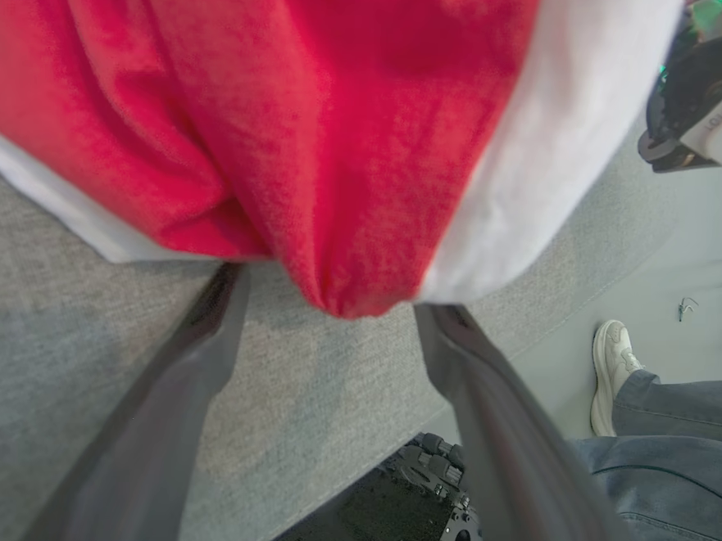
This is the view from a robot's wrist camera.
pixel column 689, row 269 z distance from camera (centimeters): 155.6
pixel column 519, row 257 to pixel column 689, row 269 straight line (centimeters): 189.1
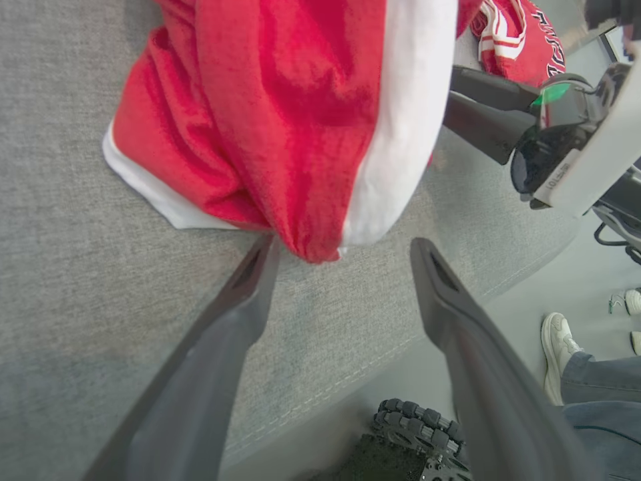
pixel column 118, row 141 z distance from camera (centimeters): 10.2
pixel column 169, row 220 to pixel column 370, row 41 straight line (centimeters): 8.9
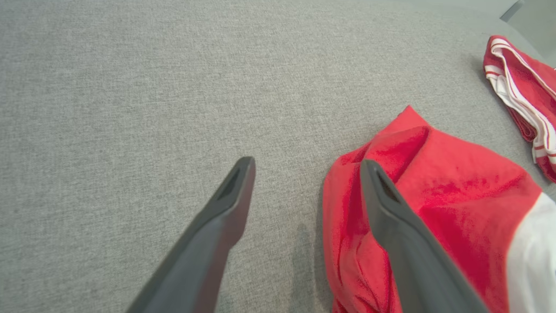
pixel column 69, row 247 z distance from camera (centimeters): 14.2
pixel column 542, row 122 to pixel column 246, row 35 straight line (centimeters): 31.7
